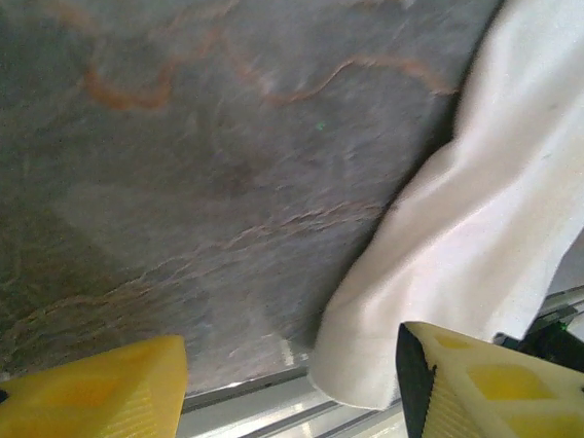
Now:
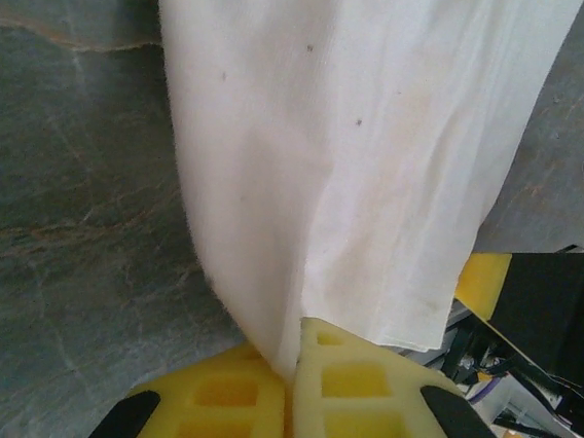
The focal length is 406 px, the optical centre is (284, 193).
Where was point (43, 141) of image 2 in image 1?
[395, 148]
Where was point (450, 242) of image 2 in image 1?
[550, 258]
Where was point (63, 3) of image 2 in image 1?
[442, 63]
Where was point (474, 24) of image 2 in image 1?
out of view
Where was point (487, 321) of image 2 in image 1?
moved
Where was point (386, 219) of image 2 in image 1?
[524, 232]
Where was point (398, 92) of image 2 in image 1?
[568, 136]
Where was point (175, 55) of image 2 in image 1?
[483, 102]
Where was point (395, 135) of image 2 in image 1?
[554, 168]
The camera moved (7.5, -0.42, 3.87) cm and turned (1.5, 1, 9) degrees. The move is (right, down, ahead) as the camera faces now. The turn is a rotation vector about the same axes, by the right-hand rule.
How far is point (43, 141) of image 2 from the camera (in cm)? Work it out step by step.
In image 1: (395, 148)
Lens distortion: small
Corrected for the turn = (395, 148) rotated by (-1.5, -1, -9) degrees = (380, 143)
Disparity in x = 380 - 43 = 337 px
Pixels from centre = 380 - 284 = 96 px
Depth = (focal length * move right - pixels from centre * move ahead) / disparity = (406 * 7.5 - 96 * 3.87) / 337 = (3045 - 371.52) / 337 = 2673.48 / 337 = 7.9 cm
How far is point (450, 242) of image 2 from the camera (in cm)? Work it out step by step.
In image 1: (550, 258)
Lens distortion: small
Corrected for the turn = (550, 258) rotated by (-1.5, -1, -9) degrees = (548, 226)
Disparity in x = 548 - 450 = 98 px
Pixels from centre = 548 - 284 = 264 px
Depth = (focal length * move right - pixels from centre * move ahead) / disparity = (406 * 7.5 - 264 * 3.87) / 98 = (3045 - 1021.68) / 98 = 2023.32 / 98 = 20.6 cm
